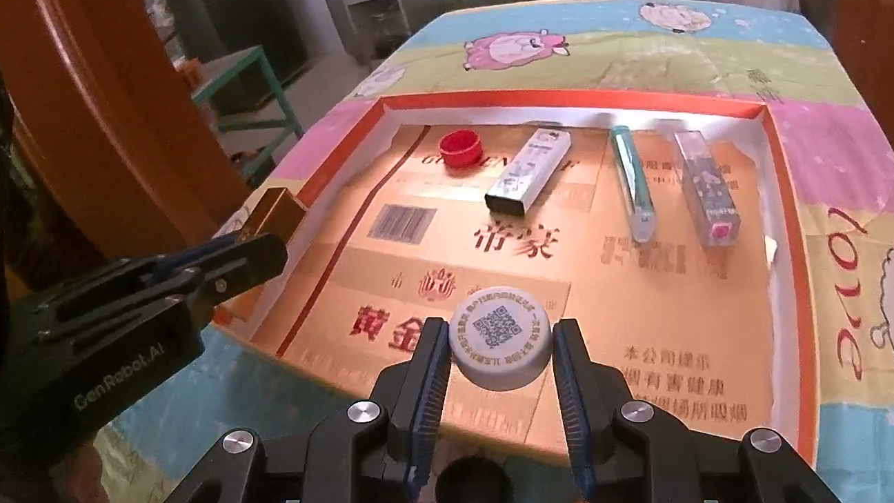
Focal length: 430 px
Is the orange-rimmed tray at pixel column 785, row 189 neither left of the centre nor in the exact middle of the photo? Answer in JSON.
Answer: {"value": "yes"}
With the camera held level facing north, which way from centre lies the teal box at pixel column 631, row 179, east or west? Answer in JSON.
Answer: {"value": "east"}
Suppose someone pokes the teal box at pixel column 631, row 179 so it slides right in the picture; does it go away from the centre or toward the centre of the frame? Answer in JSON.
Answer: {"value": "away from the centre"}
